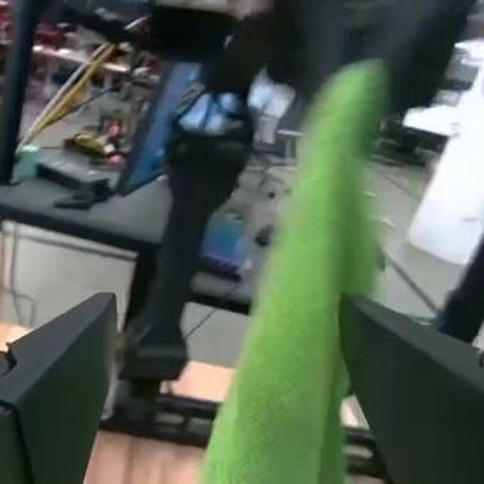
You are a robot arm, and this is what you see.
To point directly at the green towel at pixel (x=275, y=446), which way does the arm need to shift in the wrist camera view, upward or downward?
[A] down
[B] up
[A]
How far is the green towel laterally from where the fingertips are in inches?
0.5 in to the right
